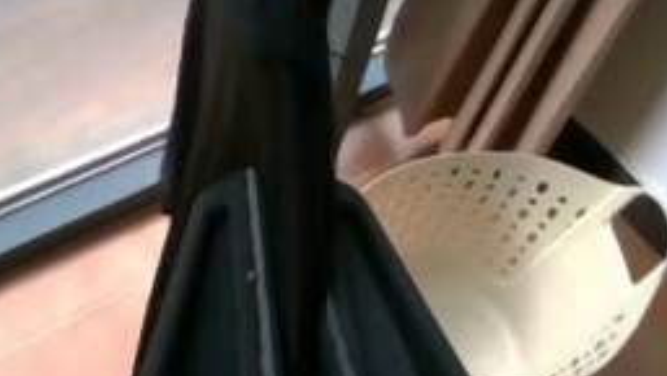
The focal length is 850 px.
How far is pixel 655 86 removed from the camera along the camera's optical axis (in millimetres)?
1553

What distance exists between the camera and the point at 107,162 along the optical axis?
154.0 centimetres

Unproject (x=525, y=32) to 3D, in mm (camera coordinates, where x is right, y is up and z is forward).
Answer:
(305, 253, 1454)

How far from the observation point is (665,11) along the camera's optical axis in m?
1.473

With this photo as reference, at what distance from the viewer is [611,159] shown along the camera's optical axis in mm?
1683

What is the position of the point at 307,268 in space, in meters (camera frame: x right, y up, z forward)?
(-0.003, -0.010, 0.100)

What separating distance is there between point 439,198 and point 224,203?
4.219 ft

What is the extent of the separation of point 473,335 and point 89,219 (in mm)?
697

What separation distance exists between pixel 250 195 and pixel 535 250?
4.394ft

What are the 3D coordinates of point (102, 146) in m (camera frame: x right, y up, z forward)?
(-0.442, 0.079, 1.568)

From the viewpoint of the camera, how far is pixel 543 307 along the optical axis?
4.585ft

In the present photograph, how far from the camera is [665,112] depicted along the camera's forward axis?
155.4 cm

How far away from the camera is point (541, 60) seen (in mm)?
1494

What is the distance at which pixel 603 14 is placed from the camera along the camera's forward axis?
4.429 ft

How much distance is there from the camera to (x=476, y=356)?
142.0 centimetres
